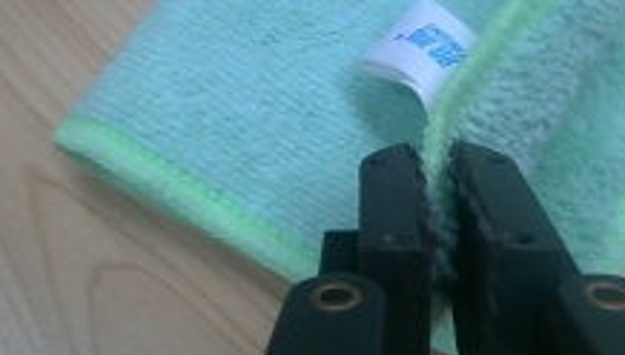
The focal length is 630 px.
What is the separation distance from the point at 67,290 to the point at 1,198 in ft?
0.095

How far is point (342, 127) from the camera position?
0.412ft

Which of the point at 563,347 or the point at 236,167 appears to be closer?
the point at 563,347

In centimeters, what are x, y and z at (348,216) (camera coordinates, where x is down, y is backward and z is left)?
(0.7, -11.9, -0.7)

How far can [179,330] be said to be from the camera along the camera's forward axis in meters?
0.132

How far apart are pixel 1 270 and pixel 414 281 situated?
10.4 centimetres

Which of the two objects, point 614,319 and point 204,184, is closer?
point 614,319

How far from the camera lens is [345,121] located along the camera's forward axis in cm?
12.6

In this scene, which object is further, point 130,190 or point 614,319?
point 130,190

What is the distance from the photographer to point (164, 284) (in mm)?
136

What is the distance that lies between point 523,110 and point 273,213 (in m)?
0.052

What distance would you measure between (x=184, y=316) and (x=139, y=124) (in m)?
0.045

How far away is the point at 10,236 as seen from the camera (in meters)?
0.145

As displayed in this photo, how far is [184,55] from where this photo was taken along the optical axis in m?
0.149

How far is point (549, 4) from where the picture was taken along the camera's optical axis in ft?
0.380

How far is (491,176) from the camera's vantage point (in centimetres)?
8.9

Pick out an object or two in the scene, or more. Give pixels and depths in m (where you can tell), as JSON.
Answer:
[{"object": "white label", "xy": [420, 44], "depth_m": 0.109}, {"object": "green cloth", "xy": [345, 44]}]

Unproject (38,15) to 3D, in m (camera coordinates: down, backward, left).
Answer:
(-0.043, -0.170, 0.071)
